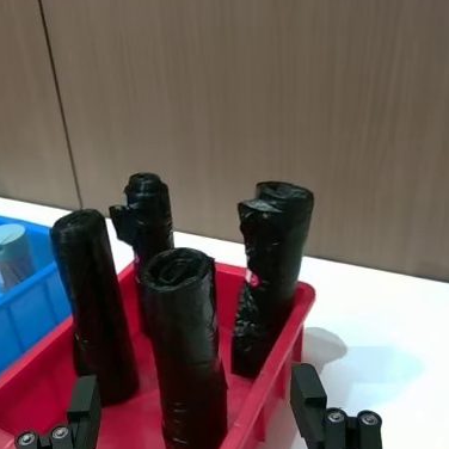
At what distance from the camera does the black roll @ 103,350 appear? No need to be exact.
It's 14 in away.
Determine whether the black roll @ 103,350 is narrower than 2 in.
yep
